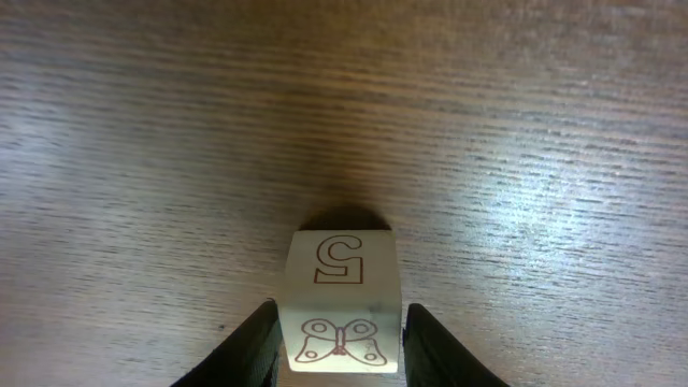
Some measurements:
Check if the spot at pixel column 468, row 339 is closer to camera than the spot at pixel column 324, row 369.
Nope
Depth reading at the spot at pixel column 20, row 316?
Around 14.0 centimetres
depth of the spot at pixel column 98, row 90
Around 9.1 centimetres
